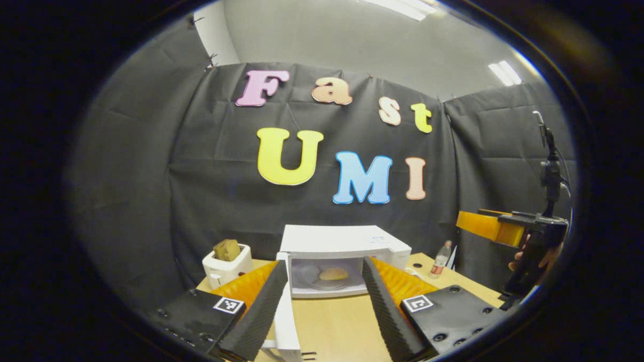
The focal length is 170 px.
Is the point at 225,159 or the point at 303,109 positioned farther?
the point at 303,109

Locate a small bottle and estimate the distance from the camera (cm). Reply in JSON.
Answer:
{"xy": [440, 259], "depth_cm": 56.6}

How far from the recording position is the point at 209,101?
72.3 centimetres

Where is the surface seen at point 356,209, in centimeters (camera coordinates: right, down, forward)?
(19.0, 18.1, 92.0)

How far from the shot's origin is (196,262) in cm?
66.6

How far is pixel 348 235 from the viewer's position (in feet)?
1.952

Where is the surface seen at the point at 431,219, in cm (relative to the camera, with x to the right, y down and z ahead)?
(77.5, 30.6, 99.3)

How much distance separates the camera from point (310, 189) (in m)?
0.865

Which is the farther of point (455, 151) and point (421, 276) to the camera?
point (455, 151)

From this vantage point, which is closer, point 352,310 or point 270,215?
point 352,310

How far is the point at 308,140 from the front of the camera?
878 mm

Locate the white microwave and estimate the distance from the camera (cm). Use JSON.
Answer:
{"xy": [351, 241], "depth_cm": 54.0}

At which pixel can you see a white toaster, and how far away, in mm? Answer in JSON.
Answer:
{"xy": [228, 267], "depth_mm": 414}

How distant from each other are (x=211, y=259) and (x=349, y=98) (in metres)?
1.176

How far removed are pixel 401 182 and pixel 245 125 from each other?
0.993 meters

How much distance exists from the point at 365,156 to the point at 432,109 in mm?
871

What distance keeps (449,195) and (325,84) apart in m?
1.227

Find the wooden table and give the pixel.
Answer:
[340,330]

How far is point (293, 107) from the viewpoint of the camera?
0.878 m

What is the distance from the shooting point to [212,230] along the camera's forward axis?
0.711m

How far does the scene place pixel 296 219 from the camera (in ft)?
2.743
